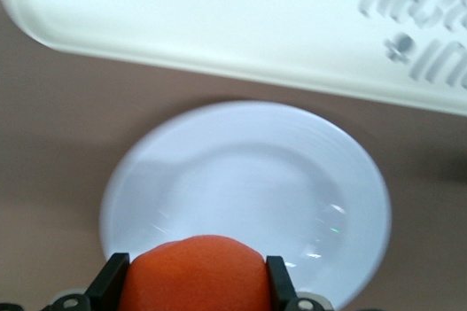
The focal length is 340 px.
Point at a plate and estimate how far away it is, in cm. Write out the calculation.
Pixel: (264, 174)
Edge pixels: (119, 163), (390, 225)
Span in pixels = √((390 − 119)² + (225 − 163)²) = 278 px
Physical span ≈ 22.4 cm
Distance = focal length × physical span ÷ span in pixels = 340 × 22.4 ÷ 278 = 27.4 cm
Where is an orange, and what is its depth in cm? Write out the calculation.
Pixel: (195, 304)
Edge pixels: (120, 298), (268, 298)
Span in pixels = 268 − 120 = 148 px
Physical span ≈ 5.7 cm
Distance = focal length × physical span ÷ span in pixels = 340 × 5.7 ÷ 148 = 13.1 cm
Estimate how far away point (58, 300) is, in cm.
11.2
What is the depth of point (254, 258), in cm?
14.5
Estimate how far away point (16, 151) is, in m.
0.27
